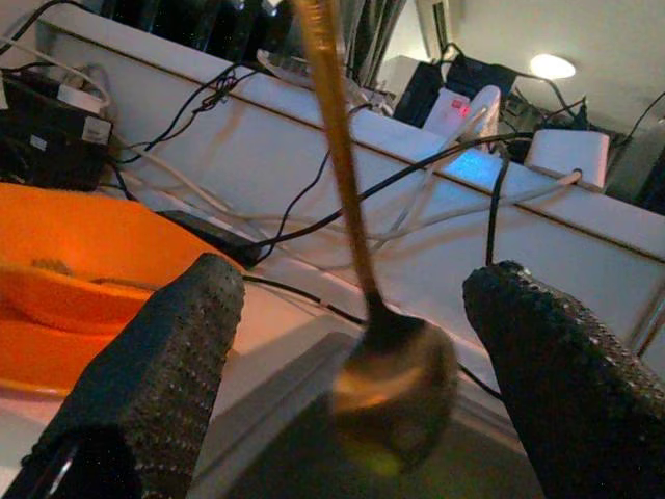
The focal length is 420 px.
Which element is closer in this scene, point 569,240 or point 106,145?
point 569,240

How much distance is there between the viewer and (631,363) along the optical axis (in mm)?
63

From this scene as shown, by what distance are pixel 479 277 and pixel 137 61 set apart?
0.658 m

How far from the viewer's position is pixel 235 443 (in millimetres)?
243

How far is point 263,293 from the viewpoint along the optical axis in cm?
48.1

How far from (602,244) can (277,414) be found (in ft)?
1.181

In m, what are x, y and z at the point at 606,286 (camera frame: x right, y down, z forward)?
(0.281, 0.043, 0.419)

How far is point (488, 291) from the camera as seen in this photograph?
0.308 ft

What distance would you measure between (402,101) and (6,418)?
49.4cm

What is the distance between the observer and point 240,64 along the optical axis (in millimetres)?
527

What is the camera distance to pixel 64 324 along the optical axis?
26.2cm

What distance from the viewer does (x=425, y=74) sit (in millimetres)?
523

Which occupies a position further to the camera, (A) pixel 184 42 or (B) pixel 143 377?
(A) pixel 184 42

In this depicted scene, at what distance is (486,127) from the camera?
0.456 meters

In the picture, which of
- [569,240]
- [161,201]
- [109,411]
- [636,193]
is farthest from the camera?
[161,201]

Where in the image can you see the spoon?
(390, 368)

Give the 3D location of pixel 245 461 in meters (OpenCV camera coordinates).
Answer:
(-0.049, 0.124, 0.237)

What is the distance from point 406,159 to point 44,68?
22.19 inches
